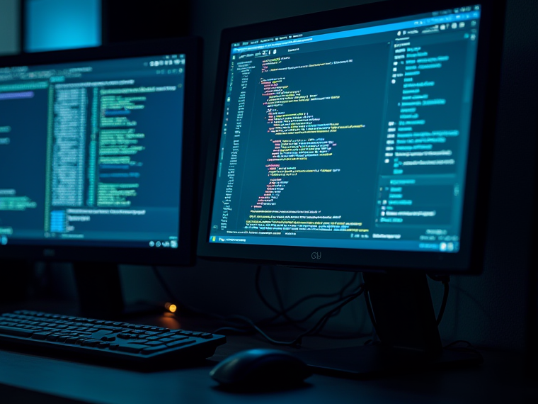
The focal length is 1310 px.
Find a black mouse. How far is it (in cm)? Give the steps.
Pixel: (260, 371)
Edge pixels: (209, 373), (311, 370)
Size in pixels = sqrt((311 - 209)^2 + (373 - 370)^2) = 102 px
Actual size ≈ 11.9 cm
Distance = focal length * actual size / size in pixels = 1310 * 11.9 / 102 = 152.8 cm
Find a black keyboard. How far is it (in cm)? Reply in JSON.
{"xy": [93, 338], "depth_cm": 172.6}
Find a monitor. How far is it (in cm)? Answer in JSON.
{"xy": [360, 147], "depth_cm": 172.1}
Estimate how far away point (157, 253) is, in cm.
199.3
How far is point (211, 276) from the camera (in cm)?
228.1
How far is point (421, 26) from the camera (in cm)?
167.1
